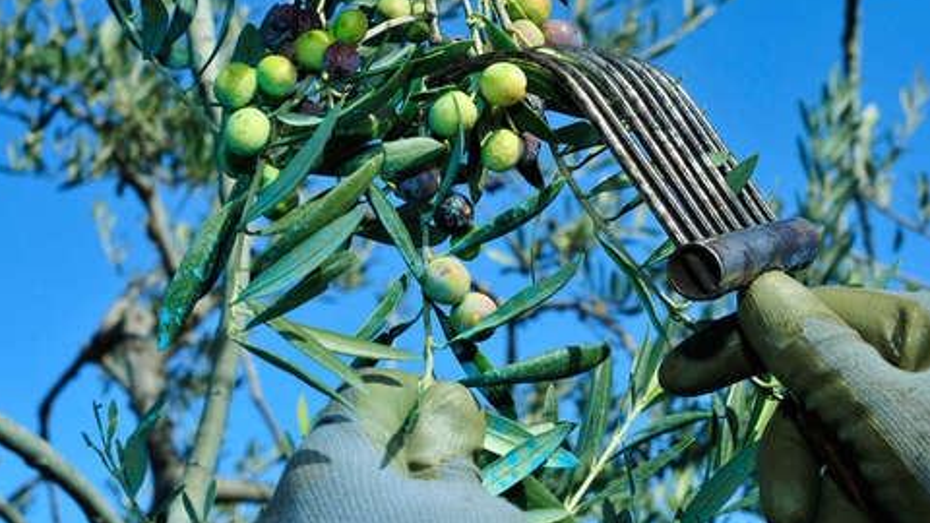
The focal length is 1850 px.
What's the distance to the olive cluster at 458,295 from the camera position? Tell me briefly. -> Its depth is about 25.7 in.
What's the distance to the metal comb tine at 617,146 from the camera position? Tell me briefly. -> Its depth is about 25.2 in.
What's the distance to the olive harvesting comb at 679,169 from the camera position? Tell me briefly. -> Its depth is about 25.5 in.
What's the distance to the point at 398,469 from the camera position? Tell me briefly. -> Its depth is about 22.7 in.
What's the distance to the point at 723,347 from the camera position? Tell me briefly. -> Its depth is about 25.7 in.
